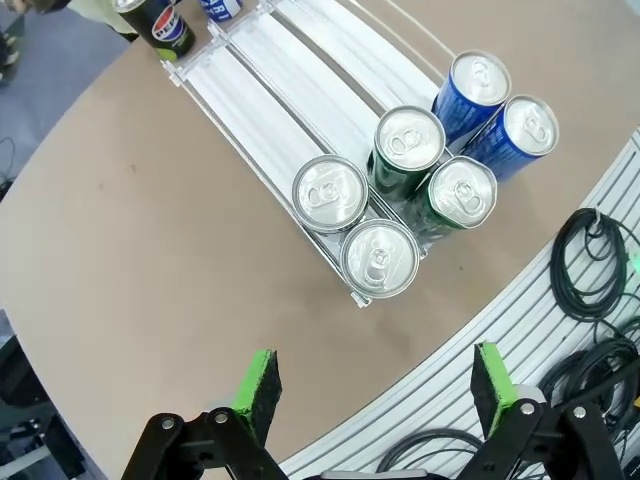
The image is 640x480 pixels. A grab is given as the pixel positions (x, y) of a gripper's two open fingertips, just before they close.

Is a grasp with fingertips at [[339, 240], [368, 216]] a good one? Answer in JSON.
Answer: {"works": false, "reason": "too_narrow"}

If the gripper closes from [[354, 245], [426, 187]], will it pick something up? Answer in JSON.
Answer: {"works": false, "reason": "finger_hits_object"}

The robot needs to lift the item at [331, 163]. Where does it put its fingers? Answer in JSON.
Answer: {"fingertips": [[321, 254], [386, 202]]}

